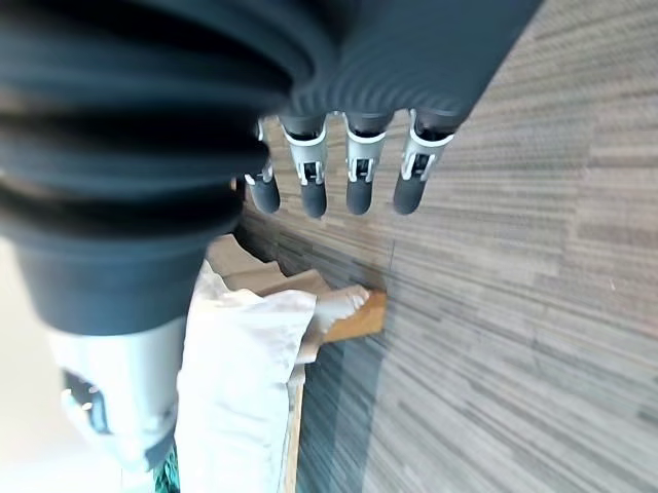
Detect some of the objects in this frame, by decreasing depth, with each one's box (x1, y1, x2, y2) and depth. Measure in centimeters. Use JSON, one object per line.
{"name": "wooden block", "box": [324, 292, 387, 343], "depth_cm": 91.8}
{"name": "white cloth", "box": [176, 262, 316, 493], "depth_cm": 72.0}

